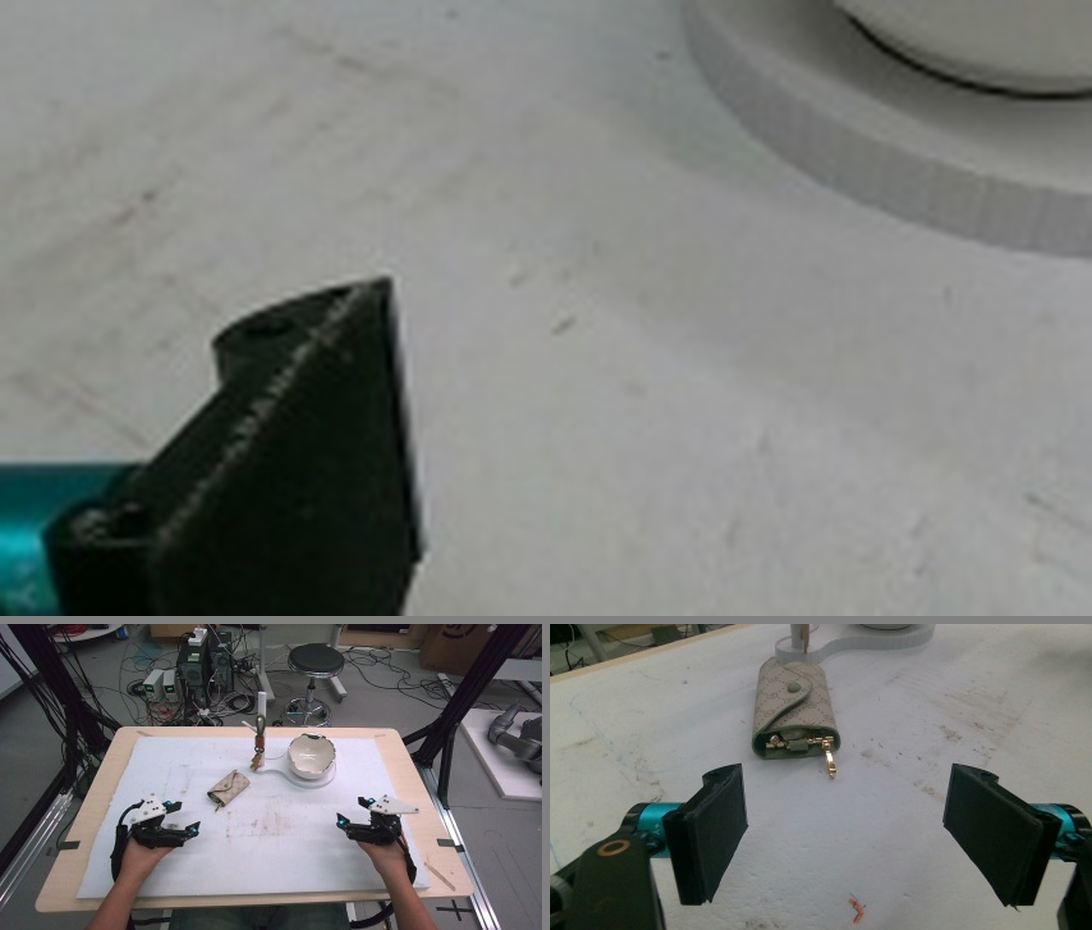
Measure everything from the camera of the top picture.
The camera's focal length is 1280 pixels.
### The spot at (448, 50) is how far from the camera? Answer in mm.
286 mm.

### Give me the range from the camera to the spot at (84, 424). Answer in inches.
That's 8.3 in.

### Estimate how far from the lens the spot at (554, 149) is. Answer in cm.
It's roughly 25.9 cm from the lens.

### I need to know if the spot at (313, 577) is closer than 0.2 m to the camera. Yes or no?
yes

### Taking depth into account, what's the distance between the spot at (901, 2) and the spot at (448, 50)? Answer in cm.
Close to 10.2 cm.

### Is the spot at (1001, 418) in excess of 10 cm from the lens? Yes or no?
yes

